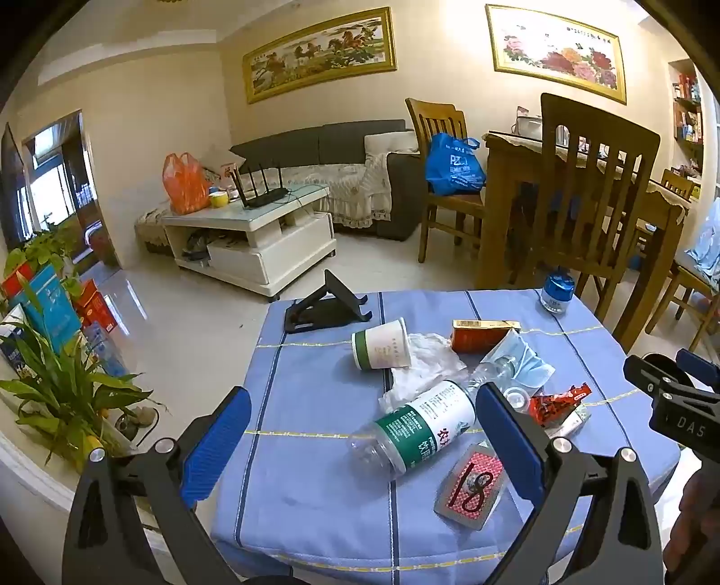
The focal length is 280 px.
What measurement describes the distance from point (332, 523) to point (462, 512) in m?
0.128

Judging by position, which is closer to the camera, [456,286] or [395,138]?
[456,286]

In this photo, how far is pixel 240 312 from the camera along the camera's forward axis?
1.295 metres

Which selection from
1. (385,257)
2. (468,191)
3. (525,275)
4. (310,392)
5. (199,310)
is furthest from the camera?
(385,257)

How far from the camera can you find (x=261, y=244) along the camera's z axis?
4.045ft

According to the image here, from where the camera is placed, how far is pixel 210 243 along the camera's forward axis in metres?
1.387

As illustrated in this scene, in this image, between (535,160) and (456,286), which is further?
(456,286)

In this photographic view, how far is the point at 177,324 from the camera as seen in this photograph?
4.158 feet

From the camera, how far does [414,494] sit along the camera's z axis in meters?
0.235

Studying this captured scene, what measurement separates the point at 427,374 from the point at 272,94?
325.8 centimetres

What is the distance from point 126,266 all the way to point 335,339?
2962 millimetres

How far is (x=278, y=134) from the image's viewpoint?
7.876 feet

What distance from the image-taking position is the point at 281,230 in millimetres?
1377

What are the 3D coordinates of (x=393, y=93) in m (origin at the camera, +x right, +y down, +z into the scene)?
(0.268, -1.854, 1.809)

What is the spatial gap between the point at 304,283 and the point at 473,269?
92.5cm

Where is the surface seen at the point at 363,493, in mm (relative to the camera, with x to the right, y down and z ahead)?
(1, 189, 241)

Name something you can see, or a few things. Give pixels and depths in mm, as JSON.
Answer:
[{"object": "black phone stand", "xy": [324, 310], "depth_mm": 479}, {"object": "blue-capped jar", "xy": [555, 293], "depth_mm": 416}, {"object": "green label", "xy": [418, 423], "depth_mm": 239}, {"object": "red carton", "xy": [481, 335], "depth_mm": 345}, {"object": "red snack wrapper", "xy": [558, 402], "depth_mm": 229}, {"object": "tipped paper cup", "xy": [383, 344], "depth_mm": 341}]

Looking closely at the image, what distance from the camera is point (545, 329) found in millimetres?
404
